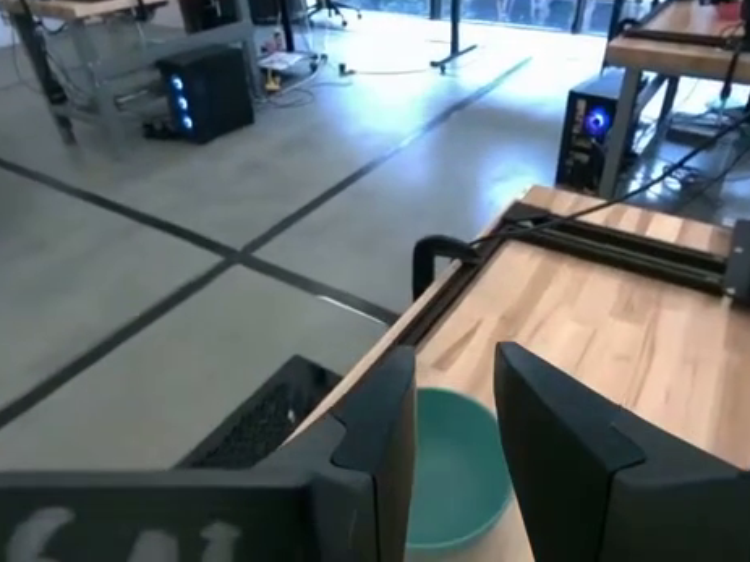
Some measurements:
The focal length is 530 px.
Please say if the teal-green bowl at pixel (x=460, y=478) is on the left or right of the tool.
right
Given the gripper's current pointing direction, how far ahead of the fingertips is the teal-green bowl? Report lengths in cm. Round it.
approximately 28 cm
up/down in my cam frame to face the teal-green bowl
down
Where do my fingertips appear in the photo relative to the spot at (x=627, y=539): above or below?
above
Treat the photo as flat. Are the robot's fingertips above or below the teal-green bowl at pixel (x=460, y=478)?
above
